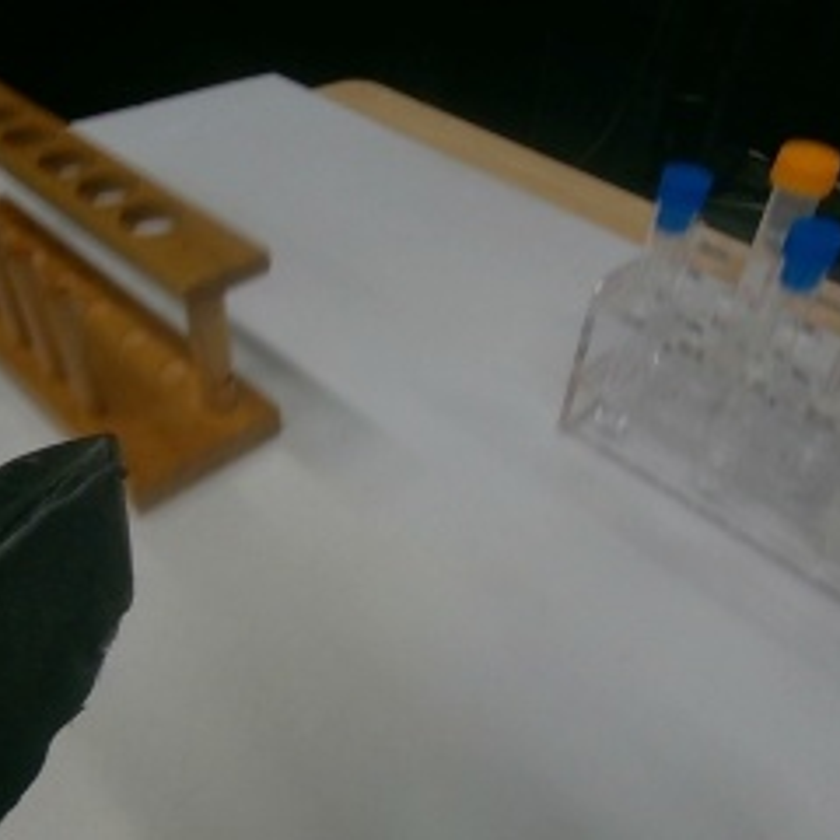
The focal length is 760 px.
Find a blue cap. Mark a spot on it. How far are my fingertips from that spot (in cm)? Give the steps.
Where the fingertips would meet: at (478, 463), depth ≈ 11.2 cm
Blue cap: at (813, 236), depth ≈ 23.2 cm
Forward = object depth − fingertip depth = 23.2 − 11.2 = 12.0 cm
Right of the fingertips ≈ 11.2 cm
Down from the fingertips ≈ -6.2 cm
Distance = √(forward² + right² + down²) = √(12.0² + 11.2² + (-6.2)²) = 17.5 cm
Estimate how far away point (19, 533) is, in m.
0.065
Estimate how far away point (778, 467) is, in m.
0.284
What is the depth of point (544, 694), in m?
0.239
